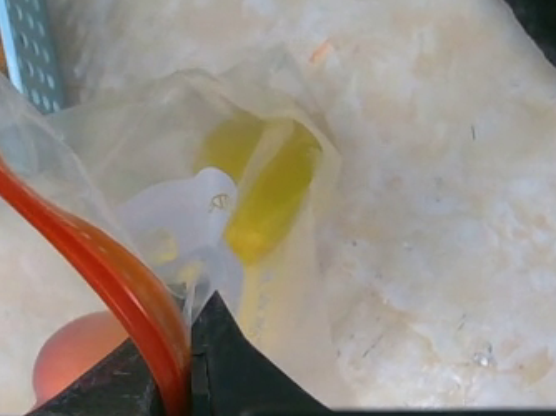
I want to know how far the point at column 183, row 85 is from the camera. 36.1 cm or so.
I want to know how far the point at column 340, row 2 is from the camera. 36.0 cm or so.
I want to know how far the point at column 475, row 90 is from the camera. 35.6 cm or so.
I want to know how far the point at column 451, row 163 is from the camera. 35.7 cm or so.
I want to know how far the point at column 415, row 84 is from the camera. 35.8 cm or so.
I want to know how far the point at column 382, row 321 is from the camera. 35.9 cm or so.
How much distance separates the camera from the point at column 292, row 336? I'd say 35.4 cm.
